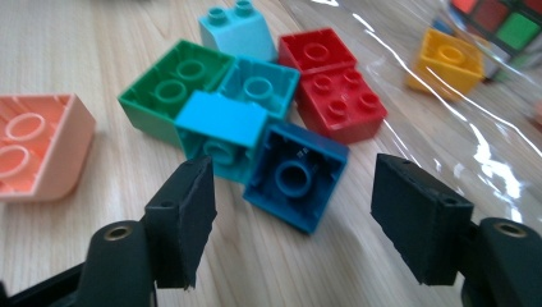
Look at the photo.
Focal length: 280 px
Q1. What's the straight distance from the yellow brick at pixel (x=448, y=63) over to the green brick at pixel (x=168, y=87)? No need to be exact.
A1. 6 in

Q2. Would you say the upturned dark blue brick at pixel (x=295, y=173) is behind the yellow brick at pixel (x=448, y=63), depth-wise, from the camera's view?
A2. No

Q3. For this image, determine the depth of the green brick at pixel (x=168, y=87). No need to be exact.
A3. 5 in

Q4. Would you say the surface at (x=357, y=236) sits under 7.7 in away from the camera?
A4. Yes

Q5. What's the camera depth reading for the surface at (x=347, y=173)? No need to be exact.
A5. 5 in

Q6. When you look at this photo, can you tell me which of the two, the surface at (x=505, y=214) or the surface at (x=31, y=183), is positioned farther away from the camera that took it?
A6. The surface at (x=505, y=214)

